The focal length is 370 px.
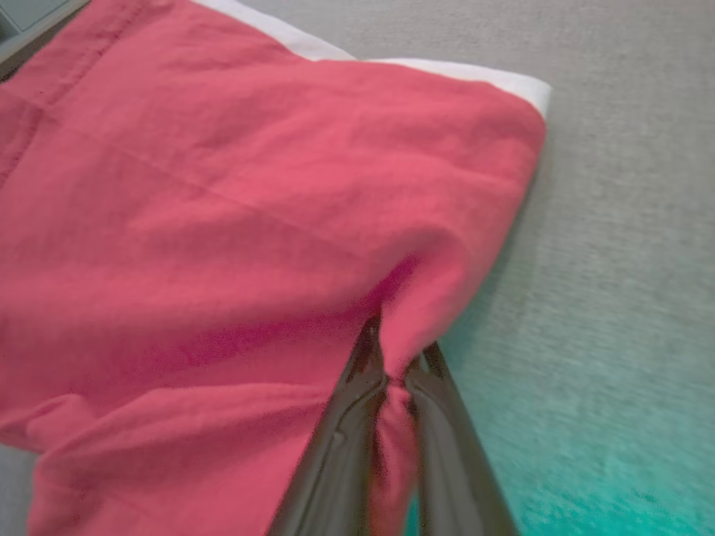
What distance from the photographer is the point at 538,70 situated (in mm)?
151

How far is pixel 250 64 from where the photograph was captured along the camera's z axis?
0.130 meters

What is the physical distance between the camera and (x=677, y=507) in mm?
65

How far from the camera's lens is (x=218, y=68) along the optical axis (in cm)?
13.0

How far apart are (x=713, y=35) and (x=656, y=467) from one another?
0.561ft

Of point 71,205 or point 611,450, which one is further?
point 71,205

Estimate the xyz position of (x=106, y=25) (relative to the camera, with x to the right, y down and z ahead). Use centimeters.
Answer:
(-8.8, -8.5, 13.9)

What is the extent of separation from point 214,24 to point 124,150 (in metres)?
0.057

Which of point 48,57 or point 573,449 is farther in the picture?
point 48,57

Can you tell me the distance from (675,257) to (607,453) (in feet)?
0.182

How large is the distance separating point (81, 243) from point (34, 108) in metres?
0.056

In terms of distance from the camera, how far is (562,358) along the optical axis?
3.41 inches

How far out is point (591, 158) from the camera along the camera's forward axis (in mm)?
116

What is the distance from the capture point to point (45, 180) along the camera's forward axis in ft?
0.403

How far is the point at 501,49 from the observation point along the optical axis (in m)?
0.168

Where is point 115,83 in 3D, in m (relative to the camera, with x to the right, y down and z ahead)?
(-0.080, -0.061, 0.131)

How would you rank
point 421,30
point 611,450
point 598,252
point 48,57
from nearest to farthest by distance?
point 611,450, point 598,252, point 48,57, point 421,30

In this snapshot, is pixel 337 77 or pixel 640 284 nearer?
pixel 640 284

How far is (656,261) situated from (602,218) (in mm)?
19

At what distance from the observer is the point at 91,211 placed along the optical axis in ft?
0.387

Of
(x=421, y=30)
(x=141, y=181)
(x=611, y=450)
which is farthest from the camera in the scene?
(x=421, y=30)

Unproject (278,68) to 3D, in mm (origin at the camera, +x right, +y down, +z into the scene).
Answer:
(-26, -66, 129)

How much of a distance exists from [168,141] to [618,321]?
13.7 cm
